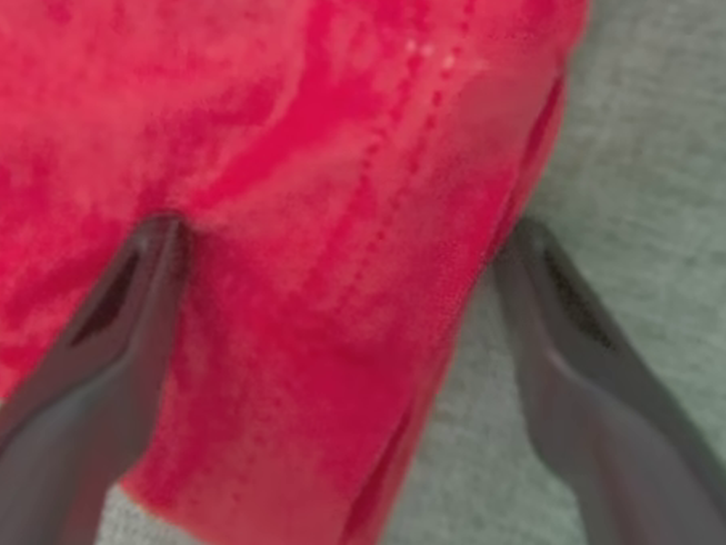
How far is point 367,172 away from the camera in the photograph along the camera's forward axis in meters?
0.089

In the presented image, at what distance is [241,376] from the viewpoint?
100 mm

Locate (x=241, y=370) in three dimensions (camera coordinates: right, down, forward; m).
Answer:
(-0.015, 0.012, 0.100)

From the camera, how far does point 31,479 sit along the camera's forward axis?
6.9 cm

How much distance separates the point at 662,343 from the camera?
93mm

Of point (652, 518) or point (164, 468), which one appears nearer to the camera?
point (652, 518)

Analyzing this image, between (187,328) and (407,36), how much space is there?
45 millimetres

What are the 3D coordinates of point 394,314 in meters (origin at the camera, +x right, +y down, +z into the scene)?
(0.004, 0.005, 0.095)

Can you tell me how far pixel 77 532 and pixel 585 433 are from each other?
4.9cm

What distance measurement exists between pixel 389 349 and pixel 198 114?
0.119ft

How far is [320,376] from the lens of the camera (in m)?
0.099

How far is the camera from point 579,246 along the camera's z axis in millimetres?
91

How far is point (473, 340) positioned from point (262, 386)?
2.7cm

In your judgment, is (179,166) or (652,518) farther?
(179,166)

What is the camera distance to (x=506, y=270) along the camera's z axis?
92 millimetres

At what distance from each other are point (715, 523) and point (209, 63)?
6.8 cm

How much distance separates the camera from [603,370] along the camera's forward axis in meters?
0.080

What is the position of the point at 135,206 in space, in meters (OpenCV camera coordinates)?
(-0.028, -0.008, 0.096)

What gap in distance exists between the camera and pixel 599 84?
0.086 m

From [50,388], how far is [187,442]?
0.031 meters
